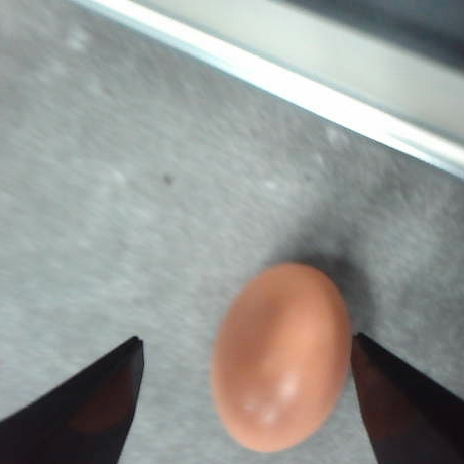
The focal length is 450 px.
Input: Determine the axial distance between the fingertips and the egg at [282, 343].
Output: 0.3 inches
